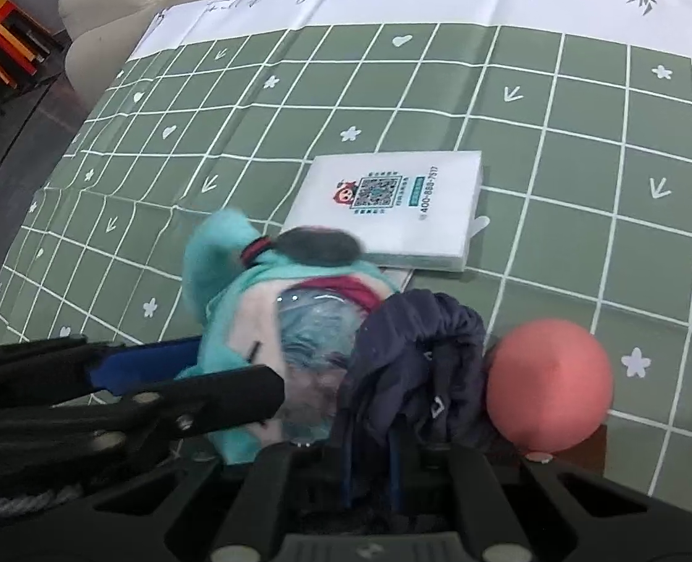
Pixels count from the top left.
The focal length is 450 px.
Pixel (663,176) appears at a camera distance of 7.7 in.
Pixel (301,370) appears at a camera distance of 6.1 in.
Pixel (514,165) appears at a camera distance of 9.0 in.
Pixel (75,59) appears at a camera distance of 27.3 in.
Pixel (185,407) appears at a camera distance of 4.4 in.
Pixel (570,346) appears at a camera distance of 5.7 in.
